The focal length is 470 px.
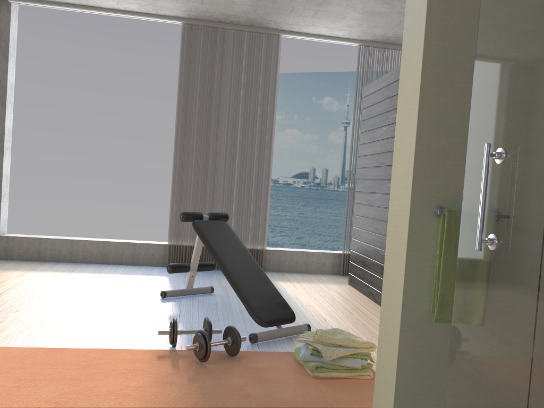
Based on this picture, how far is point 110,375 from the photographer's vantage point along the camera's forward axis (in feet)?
7.73

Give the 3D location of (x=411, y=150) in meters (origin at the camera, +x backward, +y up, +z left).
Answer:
(-1.81, 0.20, -0.53)

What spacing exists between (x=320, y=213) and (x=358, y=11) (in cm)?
3100

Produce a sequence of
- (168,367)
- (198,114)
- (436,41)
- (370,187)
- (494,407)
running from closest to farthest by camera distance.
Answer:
(494,407) < (436,41) < (168,367) < (370,187) < (198,114)

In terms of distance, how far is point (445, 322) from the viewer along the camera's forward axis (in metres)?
1.77

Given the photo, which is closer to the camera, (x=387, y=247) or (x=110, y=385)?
(x=387, y=247)

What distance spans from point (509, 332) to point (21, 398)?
197 centimetres

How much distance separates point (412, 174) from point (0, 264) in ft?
15.0

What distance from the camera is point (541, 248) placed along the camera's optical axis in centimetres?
113

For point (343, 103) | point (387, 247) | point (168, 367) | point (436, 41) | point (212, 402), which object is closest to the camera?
point (436, 41)

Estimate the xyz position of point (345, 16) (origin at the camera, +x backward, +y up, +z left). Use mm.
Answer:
(-4744, 1891, -736)

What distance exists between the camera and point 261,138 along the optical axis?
5.38 m

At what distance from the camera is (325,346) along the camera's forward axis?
2.55 m

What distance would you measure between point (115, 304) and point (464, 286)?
9.57 feet

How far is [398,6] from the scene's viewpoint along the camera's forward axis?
14.5ft

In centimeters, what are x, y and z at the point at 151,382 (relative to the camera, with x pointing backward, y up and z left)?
(-231, -87, 59)

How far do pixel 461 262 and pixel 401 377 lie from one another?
1.98 ft

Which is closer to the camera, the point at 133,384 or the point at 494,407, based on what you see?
the point at 494,407

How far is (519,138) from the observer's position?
1237 mm

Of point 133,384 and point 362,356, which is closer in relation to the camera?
point 133,384

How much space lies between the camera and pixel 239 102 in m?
5.34

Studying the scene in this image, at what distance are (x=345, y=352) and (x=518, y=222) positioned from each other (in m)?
1.51

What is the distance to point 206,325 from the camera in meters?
2.84
